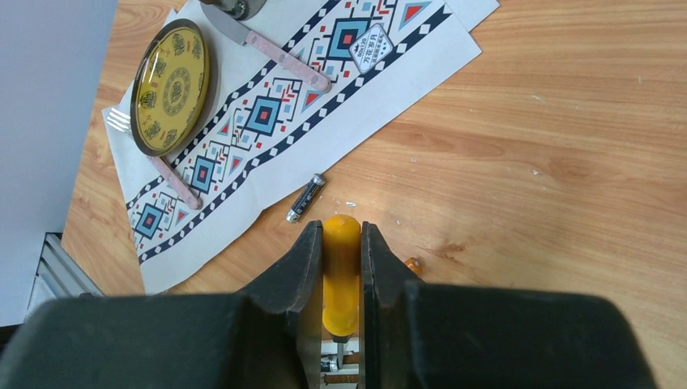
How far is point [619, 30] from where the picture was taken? 166 millimetres
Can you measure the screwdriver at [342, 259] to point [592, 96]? 148 millimetres
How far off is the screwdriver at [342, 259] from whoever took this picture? 126 millimetres
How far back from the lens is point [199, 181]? 344 millimetres
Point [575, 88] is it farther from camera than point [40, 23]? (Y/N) N
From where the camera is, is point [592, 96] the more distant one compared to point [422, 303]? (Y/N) Y
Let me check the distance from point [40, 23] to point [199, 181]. 418 millimetres
